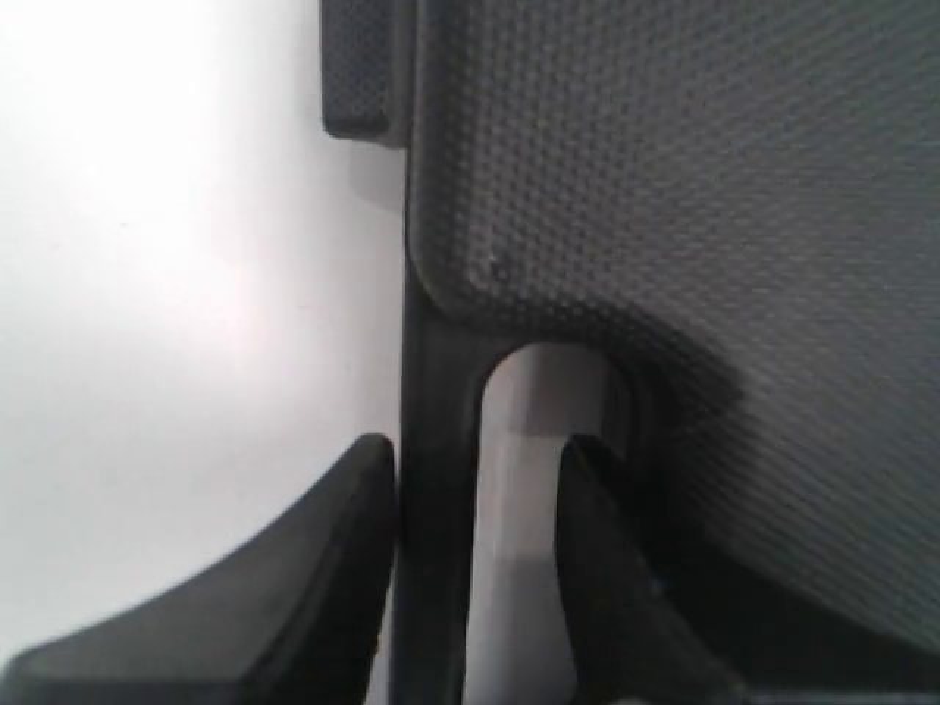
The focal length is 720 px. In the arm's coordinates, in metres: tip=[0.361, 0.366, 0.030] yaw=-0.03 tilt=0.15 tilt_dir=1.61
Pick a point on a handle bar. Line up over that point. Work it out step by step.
Handle bar: pixel (436, 500)
Where the gripper would land: (478, 526)
Error right in the picture ≈ -0.006 m
Error up in the picture ≈ 0.007 m
Picture right, in the arm's axes = (cos(yaw), sin(yaw)) = (cos(-0.03), sin(-0.03)) = (1.000, -0.030)
Picture up, in the arm's axes = (-sin(yaw), cos(yaw)) = (0.030, 1.000)
Move = error right × picture right + error up × picture up = -0.006 × (1.000, -0.030) + 0.007 × (0.030, 1.000) = (-0.006, 0.007) m
New position = tip + move = (0.361, 0.366) + (-0.006, 0.007) = (0.355, 0.373) m
Distance to move = √((-0.006)² + 0.007²) = 0.009 m
Lined up to begin with (within 0.02 m)? 0.009 < 0.02, so yes
